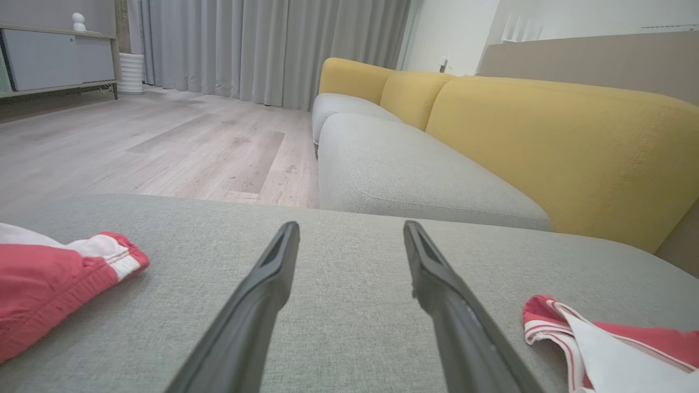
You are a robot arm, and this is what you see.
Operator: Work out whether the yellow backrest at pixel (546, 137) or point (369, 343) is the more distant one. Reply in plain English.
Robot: In terms of distance to the camera, between the yellow backrest at pixel (546, 137) and point (369, 343) the larger belongs to the yellow backrest at pixel (546, 137).
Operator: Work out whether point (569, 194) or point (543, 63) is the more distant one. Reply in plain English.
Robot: In terms of distance to the camera, between point (569, 194) and point (543, 63) the larger belongs to point (543, 63).
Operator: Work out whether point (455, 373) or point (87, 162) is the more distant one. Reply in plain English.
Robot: In terms of distance to the camera, between point (455, 373) and point (87, 162) the larger belongs to point (87, 162).
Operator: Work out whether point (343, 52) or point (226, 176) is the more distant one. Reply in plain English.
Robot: In terms of distance to the camera, between point (343, 52) and point (226, 176) the larger belongs to point (343, 52).
